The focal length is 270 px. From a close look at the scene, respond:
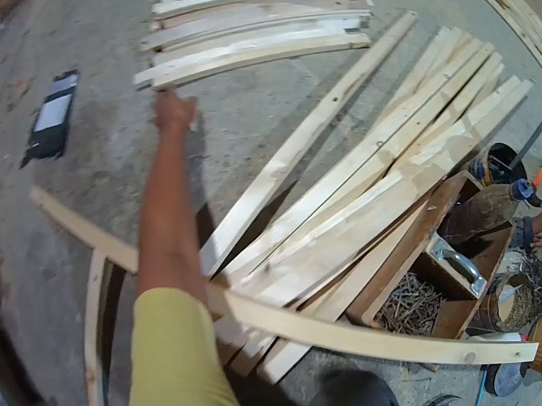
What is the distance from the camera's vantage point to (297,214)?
0.47 meters

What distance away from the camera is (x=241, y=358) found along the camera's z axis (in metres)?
0.43

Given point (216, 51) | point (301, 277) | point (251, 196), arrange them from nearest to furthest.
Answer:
point (301, 277), point (251, 196), point (216, 51)

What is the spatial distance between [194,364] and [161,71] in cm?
61.3

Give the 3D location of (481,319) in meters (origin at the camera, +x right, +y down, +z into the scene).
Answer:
(0.382, 0.238, 0.368)

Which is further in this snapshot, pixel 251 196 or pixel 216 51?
pixel 216 51

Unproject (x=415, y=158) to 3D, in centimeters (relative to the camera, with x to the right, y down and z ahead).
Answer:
(27.8, -8.6, 47.1)

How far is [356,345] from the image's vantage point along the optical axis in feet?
1.14

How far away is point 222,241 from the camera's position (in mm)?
428

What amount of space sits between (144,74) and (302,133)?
43.6 cm

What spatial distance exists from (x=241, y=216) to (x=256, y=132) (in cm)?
20.2

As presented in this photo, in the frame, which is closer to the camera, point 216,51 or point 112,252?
point 112,252

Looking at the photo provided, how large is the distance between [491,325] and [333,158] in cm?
46.6

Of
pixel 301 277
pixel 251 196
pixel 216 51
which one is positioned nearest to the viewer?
pixel 301 277

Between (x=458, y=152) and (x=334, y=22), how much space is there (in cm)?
46.8

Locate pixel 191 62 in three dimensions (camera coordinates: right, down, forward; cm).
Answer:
(-20.6, -32.6, 57.1)

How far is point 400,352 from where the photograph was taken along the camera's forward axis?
0.32 meters

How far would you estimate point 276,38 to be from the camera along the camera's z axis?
58.4 centimetres

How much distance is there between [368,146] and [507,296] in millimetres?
445

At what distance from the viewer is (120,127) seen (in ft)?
1.83

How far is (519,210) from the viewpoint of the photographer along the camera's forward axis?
1.618 ft

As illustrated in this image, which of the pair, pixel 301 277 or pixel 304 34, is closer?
pixel 301 277

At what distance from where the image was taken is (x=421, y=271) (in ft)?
1.49
